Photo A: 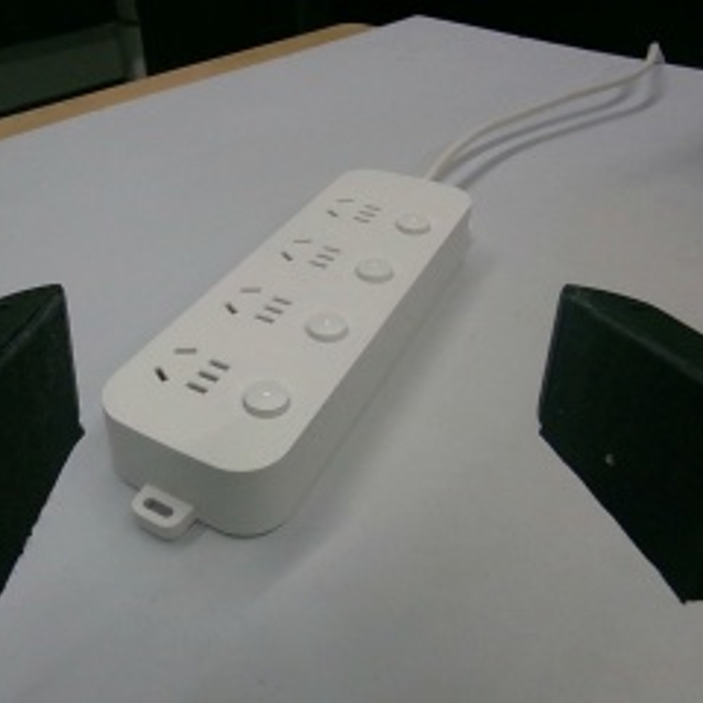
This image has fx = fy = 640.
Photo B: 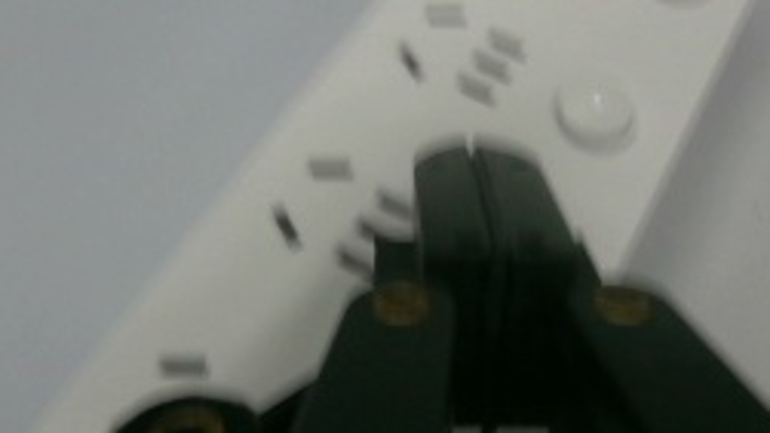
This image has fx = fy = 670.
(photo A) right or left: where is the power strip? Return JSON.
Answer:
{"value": "left"}
